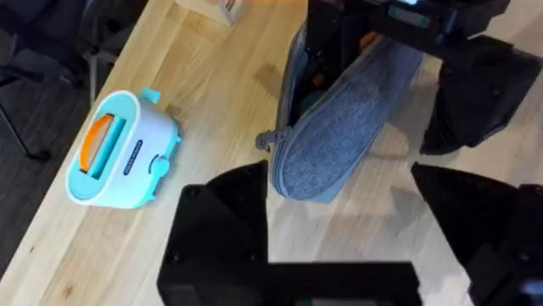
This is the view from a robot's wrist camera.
- I'd like to know the distance between the toaster near (120,166) and the bag near (321,145). I need it in centimetres. Answer in JSON.
- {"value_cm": 22.2}
- Which is nearer to us in this shot, the toaster or the bag? Answer in JSON.
- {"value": "bag"}
- real length of the toaster, in centimetres? Answer in JSON.
- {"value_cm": 14.7}
